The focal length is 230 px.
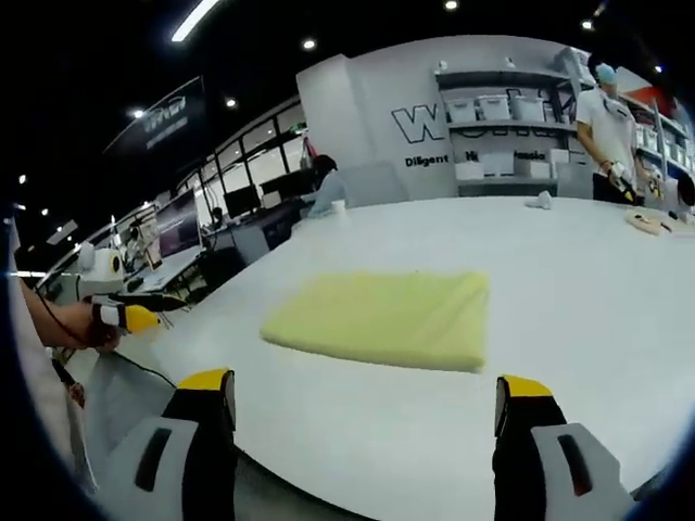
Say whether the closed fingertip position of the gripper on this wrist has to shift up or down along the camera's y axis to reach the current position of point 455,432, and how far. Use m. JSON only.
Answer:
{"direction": "down", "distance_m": 0.100}

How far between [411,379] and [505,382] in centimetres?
18.0

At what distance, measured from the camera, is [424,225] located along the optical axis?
2.453 feet

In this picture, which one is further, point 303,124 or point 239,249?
point 303,124

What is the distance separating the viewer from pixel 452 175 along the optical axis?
238.8cm

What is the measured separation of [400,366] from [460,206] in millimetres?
817

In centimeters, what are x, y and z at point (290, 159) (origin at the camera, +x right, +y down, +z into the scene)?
(-123.1, -201.3, 359.3)

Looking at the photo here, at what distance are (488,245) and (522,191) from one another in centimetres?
219.5

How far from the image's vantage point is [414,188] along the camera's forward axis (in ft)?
8.667

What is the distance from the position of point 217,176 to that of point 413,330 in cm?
579.8

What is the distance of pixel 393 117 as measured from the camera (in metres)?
2.292

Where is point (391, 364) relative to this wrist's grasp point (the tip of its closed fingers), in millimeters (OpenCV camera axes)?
(29, 61, 146)

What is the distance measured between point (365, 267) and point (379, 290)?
0.125m

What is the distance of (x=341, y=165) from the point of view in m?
2.623

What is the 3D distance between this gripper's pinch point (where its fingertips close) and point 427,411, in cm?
13.0

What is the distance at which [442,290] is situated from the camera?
1.265 feet

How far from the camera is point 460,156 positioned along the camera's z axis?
2.230m

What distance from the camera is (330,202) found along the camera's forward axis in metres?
2.220

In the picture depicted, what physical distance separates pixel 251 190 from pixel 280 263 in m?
2.671

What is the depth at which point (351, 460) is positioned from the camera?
0.552 ft

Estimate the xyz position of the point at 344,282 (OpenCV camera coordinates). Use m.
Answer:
(-0.033, 0.022, 0.496)

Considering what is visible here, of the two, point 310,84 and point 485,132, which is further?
point 310,84

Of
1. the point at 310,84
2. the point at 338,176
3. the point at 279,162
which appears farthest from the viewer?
the point at 279,162

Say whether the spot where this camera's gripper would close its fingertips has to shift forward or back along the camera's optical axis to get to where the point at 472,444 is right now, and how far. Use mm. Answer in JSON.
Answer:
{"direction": "forward", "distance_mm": 23}

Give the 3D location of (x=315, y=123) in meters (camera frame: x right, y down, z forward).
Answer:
(-0.566, -1.900, 2.441)

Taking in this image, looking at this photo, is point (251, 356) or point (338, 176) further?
point (338, 176)

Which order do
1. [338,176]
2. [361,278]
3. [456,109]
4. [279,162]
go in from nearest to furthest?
[361,278] < [338,176] < [456,109] < [279,162]
